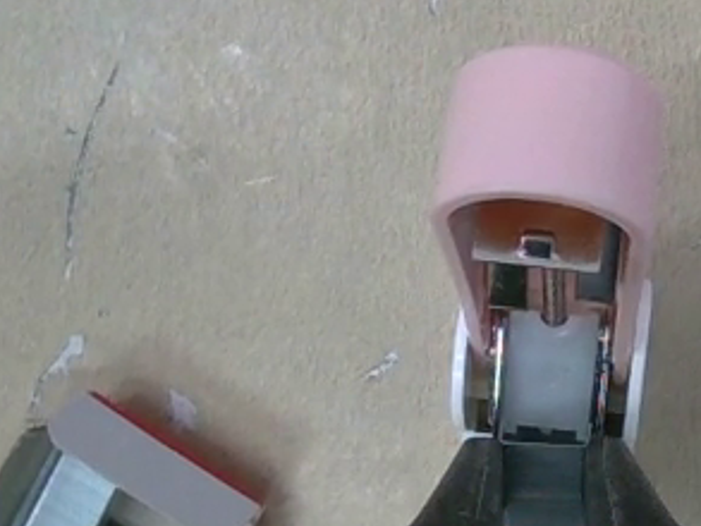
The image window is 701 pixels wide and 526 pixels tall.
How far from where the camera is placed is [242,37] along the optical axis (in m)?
0.172

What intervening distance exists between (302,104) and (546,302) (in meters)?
0.055

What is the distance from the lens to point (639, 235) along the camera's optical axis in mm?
101

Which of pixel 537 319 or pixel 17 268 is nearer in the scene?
pixel 537 319

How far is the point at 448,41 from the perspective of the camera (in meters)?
0.164

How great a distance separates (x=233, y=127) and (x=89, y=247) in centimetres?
3.3

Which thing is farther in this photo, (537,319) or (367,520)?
(367,520)

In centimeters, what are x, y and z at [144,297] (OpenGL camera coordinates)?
(-3.3, -0.6, -18.4)

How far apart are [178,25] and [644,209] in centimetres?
9.8

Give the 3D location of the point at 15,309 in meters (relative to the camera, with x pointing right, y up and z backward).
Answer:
(-0.056, -0.009, -0.191)

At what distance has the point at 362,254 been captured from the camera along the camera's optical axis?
173 mm

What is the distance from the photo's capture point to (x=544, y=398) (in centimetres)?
14.7

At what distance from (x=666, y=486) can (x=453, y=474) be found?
0.193 feet

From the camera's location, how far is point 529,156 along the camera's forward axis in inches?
3.73

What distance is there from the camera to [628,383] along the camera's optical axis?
143 millimetres

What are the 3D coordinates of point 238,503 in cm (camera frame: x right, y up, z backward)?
(-1.8, -4.0, -17.7)

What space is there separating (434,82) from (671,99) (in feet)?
0.121

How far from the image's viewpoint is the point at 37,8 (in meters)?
0.181

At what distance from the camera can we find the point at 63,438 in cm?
17.8

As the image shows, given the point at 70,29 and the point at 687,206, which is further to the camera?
the point at 70,29

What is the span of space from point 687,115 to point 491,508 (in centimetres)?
7.6
